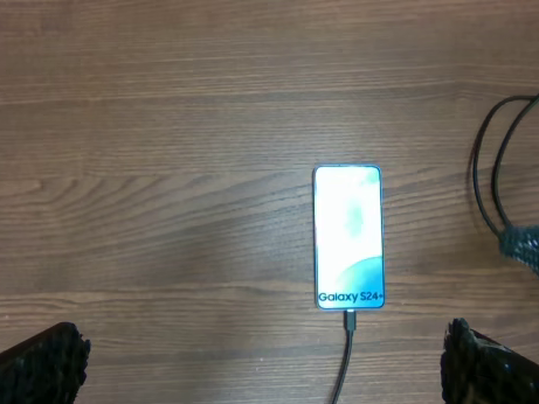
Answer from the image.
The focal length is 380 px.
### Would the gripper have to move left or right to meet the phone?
right

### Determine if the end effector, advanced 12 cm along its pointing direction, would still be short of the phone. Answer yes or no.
yes

